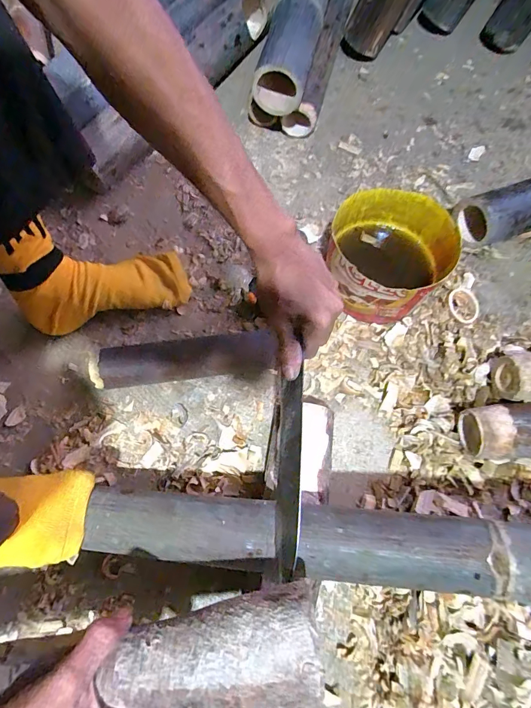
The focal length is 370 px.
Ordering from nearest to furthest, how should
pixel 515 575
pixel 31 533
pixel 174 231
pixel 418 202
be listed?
pixel 515 575 < pixel 31 533 < pixel 418 202 < pixel 174 231

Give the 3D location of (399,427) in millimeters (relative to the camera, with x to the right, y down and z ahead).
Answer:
(163, 90, 454)

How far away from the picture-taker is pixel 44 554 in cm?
35.2

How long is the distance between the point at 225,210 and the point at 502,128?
563 mm

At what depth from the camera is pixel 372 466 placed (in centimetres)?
44.9

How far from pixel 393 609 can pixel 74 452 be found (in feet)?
1.280

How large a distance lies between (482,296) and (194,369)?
1.304 feet

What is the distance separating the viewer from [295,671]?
0.241m

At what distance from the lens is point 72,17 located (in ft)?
0.706

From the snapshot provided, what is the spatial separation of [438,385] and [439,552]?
21.8 centimetres

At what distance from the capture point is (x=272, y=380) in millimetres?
486

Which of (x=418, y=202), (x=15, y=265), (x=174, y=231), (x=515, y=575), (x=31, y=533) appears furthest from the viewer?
(x=174, y=231)

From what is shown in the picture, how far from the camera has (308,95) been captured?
0.596 meters

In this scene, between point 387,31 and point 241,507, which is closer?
point 241,507

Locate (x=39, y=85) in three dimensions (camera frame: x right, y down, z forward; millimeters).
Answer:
(-211, -250, 348)

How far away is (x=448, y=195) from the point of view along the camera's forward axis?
1.872ft

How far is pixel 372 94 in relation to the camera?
0.639 meters

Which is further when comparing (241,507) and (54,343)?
(54,343)

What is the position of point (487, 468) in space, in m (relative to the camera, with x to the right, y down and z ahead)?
(0.252, 0.130, 0.425)

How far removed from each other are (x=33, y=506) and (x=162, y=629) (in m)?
0.175

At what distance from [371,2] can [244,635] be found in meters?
0.807

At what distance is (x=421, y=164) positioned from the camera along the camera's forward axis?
592mm

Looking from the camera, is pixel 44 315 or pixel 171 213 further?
pixel 171 213
